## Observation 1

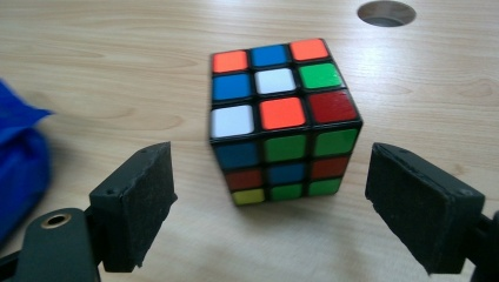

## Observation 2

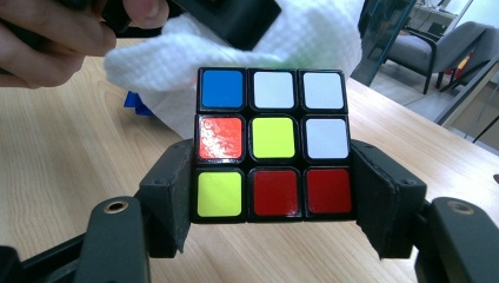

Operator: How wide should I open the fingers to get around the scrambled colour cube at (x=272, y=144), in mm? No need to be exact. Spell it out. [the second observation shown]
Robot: fifty-four millimetres
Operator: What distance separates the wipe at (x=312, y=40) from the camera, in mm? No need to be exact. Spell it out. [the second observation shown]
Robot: one hundred six millimetres
